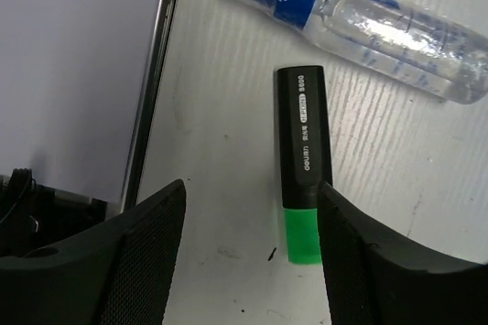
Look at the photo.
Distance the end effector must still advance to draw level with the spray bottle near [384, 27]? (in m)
0.062 meters.
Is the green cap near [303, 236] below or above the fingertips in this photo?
The green cap near [303, 236] appears below the fingertips in the photo.
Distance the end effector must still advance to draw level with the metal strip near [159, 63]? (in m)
0.074 meters.
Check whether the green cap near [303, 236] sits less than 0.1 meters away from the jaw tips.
Yes.
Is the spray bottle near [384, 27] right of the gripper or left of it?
Right, I think.
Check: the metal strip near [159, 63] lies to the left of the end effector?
Yes.
